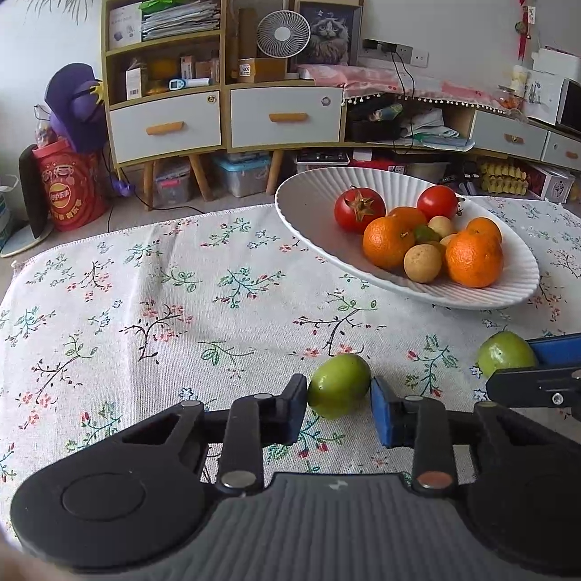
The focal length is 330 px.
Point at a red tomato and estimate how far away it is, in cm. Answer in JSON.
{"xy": [359, 206], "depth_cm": 22.7}
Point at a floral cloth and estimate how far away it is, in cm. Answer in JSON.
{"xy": [107, 330], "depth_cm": 19.0}
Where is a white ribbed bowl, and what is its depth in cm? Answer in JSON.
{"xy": [306, 196], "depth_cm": 25.4}
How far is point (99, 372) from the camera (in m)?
0.17
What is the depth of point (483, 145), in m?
1.14
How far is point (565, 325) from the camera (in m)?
0.23
